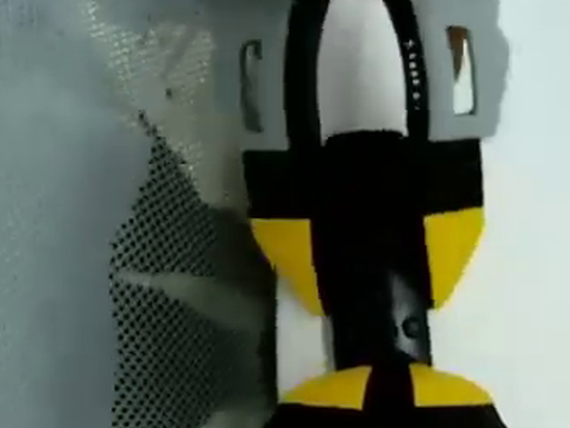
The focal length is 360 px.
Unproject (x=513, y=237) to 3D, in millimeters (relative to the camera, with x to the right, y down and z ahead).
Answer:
(97, 12, 132)

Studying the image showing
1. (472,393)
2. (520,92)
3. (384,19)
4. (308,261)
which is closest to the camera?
(472,393)

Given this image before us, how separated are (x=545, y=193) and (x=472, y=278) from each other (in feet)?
0.180

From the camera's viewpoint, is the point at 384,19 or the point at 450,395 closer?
the point at 450,395

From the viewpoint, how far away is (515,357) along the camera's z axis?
11.8 centimetres

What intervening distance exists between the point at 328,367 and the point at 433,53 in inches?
4.85

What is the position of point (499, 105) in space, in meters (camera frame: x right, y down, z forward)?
(0.060, -0.031, 0.086)

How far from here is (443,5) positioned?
78 millimetres

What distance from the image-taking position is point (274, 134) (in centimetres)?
10.9

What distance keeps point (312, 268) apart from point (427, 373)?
52 millimetres

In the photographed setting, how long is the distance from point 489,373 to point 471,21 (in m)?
0.132

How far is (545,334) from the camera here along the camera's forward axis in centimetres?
11.6

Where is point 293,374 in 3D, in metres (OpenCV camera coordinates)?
(0.000, 0.068, 0.142)

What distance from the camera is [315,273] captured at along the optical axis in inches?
4.98

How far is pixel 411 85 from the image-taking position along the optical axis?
100mm

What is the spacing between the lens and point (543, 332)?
117 mm

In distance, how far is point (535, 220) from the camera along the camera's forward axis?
13.1 centimetres

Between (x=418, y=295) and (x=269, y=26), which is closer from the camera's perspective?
(x=269, y=26)

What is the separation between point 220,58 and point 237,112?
0.018 meters

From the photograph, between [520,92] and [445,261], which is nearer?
[445,261]

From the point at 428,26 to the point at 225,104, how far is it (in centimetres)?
6.5

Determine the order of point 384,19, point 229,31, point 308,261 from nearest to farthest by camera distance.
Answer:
point 229,31
point 308,261
point 384,19

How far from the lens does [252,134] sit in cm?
11.2
